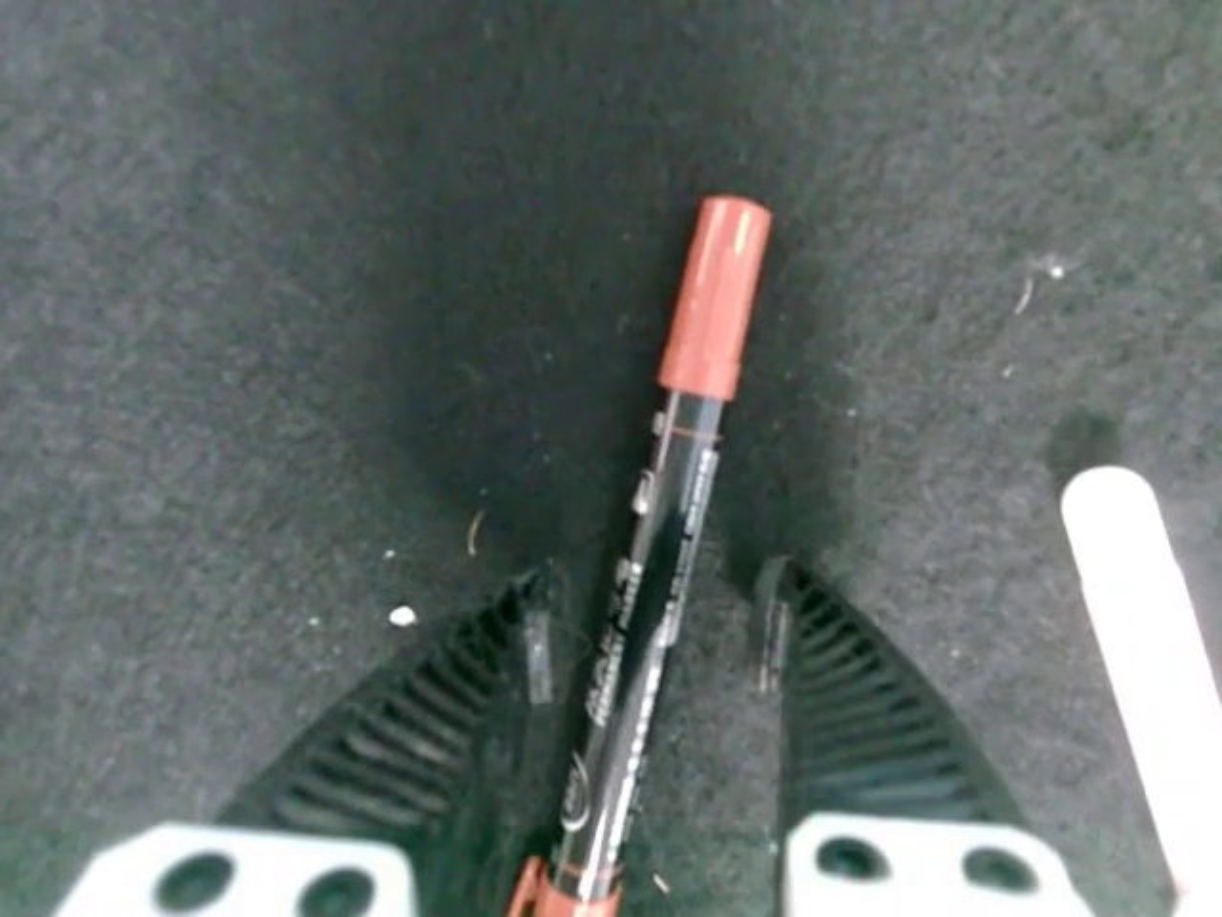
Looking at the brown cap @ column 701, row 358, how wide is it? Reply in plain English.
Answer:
Best guess: 10 millimetres.
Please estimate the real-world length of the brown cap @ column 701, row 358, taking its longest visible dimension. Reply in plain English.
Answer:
Somewhere around 29 millimetres.
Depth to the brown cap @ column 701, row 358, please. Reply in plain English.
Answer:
The camera is 128 millimetres from the brown cap @ column 701, row 358.
